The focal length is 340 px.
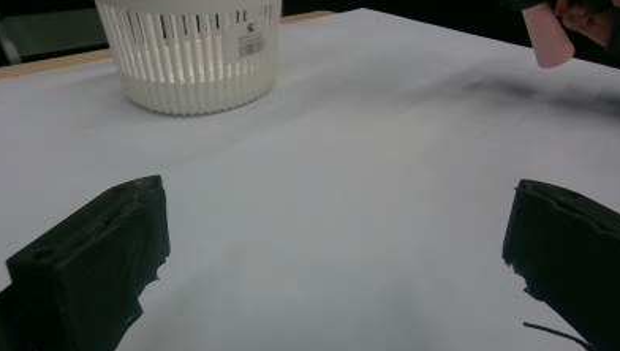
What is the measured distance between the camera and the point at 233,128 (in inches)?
11.22

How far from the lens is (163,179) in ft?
0.74

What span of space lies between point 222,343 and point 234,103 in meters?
0.21

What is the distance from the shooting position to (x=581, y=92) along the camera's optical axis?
410 mm

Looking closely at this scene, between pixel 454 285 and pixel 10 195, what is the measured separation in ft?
0.85

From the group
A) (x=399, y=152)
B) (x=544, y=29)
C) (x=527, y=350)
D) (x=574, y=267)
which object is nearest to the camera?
(x=574, y=267)

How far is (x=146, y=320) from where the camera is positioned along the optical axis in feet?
0.48

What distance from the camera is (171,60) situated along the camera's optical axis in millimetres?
262

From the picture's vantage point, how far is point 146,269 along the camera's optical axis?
0.242 ft

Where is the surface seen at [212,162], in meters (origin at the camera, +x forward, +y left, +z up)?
(0.245, 0.070, 0.010)

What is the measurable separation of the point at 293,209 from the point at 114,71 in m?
0.28

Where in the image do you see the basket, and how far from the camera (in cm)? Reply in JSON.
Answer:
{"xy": [189, 48], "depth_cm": 25.8}

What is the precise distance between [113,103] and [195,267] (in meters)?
0.21

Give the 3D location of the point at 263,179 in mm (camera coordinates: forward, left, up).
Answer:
(234, 32, -3)

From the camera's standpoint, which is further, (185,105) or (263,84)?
(263,84)

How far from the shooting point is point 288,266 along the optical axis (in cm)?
17.8

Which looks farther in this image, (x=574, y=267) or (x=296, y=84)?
(x=296, y=84)

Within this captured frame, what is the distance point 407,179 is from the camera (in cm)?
24.6
